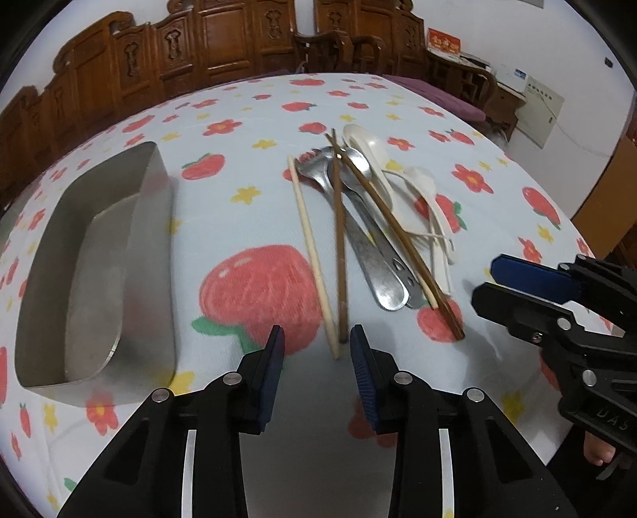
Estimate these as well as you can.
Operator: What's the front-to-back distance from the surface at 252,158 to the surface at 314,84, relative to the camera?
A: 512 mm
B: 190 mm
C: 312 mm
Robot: B
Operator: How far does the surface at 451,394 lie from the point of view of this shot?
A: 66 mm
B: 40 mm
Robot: A
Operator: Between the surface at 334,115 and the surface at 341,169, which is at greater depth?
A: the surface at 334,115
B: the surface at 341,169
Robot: A
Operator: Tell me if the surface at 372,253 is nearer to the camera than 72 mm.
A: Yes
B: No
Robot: B
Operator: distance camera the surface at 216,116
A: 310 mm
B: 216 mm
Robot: A
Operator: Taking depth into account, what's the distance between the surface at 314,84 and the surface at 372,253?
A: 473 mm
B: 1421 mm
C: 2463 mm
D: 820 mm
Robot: A
